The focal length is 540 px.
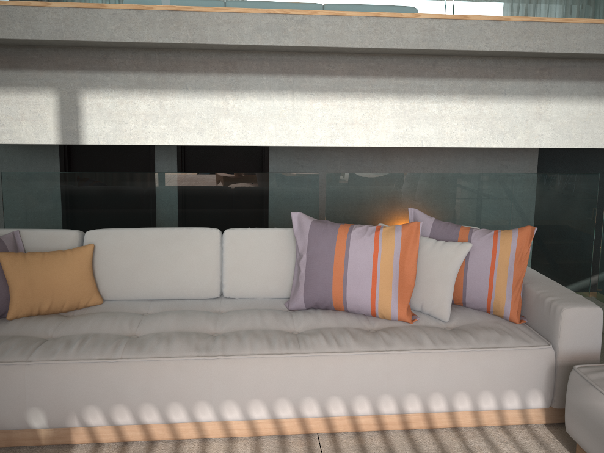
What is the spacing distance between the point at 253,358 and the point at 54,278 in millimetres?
1153

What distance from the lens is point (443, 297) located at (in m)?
2.71

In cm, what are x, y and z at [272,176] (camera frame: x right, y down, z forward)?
(-22, -36, 387)

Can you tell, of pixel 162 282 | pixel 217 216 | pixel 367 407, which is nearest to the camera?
pixel 367 407

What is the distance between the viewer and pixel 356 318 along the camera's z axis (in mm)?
2708

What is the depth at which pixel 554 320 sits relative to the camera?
2.45 meters

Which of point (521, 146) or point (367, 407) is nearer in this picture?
point (367, 407)

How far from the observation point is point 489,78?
132 inches

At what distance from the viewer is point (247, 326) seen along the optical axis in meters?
2.59

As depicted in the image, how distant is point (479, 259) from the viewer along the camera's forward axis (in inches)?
108

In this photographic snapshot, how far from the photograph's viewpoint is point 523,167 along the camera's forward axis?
524 centimetres

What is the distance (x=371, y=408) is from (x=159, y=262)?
1327 millimetres

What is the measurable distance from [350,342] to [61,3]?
2270mm

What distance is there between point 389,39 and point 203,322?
1823 mm

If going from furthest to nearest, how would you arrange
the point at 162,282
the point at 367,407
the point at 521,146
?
the point at 521,146
the point at 162,282
the point at 367,407

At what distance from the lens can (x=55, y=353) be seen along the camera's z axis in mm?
2281

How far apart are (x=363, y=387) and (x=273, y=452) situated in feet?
1.49

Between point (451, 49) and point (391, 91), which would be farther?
point (391, 91)

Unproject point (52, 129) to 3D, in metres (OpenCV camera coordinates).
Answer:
(-1.49, -0.58, 3.18)

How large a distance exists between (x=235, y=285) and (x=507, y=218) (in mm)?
2267

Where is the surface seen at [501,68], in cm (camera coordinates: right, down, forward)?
(127, -100, 335)

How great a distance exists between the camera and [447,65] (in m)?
3.32

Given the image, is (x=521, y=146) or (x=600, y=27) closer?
(x=600, y=27)
